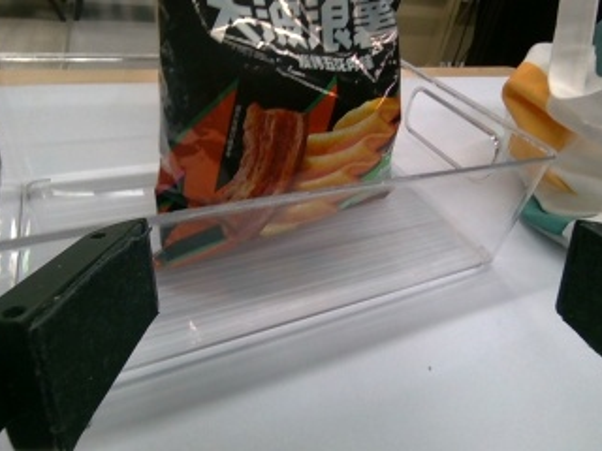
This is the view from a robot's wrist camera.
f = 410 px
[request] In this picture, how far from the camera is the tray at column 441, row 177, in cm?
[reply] Depth: 18.3 cm.
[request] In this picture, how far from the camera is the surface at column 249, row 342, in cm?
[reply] Depth: 19.3 cm.
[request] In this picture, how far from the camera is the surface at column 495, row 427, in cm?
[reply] Depth: 17.3 cm.
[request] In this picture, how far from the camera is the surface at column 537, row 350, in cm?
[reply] Depth: 20.6 cm.
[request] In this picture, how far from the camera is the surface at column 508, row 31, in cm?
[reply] Depth: 142.6 cm.
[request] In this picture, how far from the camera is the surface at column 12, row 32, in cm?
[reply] Depth: 243.4 cm.
